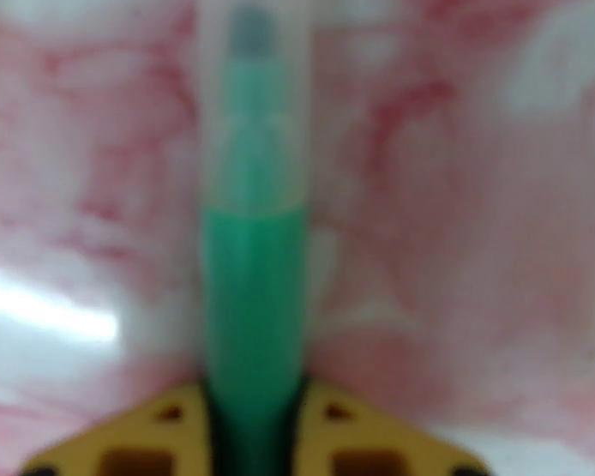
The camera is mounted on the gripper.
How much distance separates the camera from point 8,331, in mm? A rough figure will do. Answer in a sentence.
It's roughly 94 mm from the lens.

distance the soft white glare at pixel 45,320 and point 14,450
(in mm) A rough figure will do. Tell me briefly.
Estimated: 38 mm.

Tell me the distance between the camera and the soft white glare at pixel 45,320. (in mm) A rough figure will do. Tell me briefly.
About 93 mm.

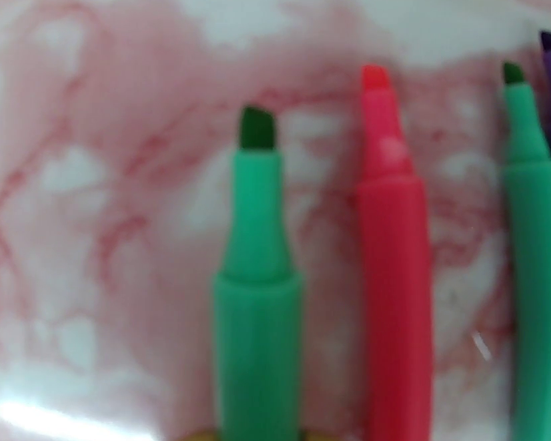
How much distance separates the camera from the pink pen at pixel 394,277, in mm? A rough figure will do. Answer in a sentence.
It's roughly 90 mm from the lens.

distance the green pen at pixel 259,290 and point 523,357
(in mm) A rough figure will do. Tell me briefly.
Estimated: 78 mm.

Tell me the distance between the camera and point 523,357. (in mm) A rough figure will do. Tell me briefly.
About 98 mm.

